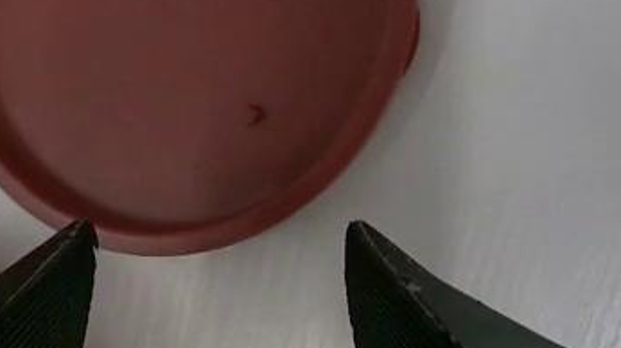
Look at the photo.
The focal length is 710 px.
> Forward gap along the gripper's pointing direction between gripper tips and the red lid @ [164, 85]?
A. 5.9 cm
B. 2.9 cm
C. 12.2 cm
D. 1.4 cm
A
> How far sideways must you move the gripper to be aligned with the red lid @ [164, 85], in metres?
Left 0.016 m.
